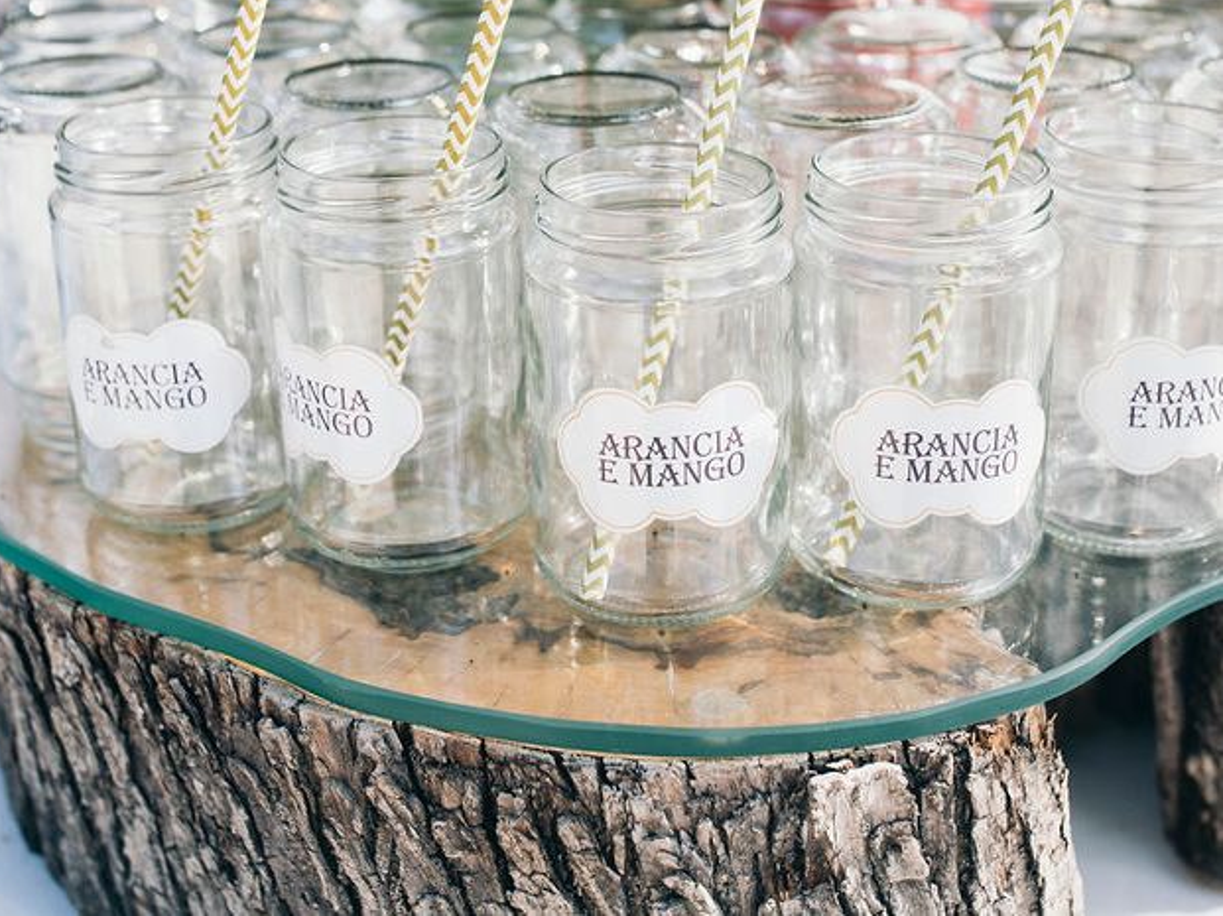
What is the distance between the camera and the glass jar rim at x=924, y=192? (Unit: centimetres) Number only.
81.4
Estimate depth: the white label on jar at x=670, y=456. (Unit: centimetres) Number only.
75.6
How far away does the point at x=1125, y=723 sit from the point where this was shot? (Unit: centimetres) Number only.
96.4
The clear glass jar at x=708, y=396 — depth? (Unit: centimetres) Number only.
75.4
